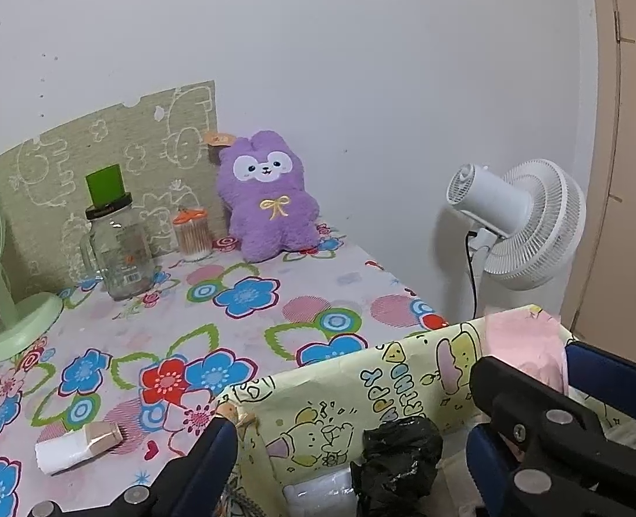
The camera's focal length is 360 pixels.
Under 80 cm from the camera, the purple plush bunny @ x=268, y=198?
Yep.
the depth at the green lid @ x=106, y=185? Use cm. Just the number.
42.2
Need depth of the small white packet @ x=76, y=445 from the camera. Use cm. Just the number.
21.4
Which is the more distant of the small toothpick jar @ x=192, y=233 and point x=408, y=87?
point x=408, y=87
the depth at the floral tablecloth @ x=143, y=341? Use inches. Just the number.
14.6
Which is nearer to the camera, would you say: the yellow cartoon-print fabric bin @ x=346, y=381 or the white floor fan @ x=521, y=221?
yellow cartoon-print fabric bin
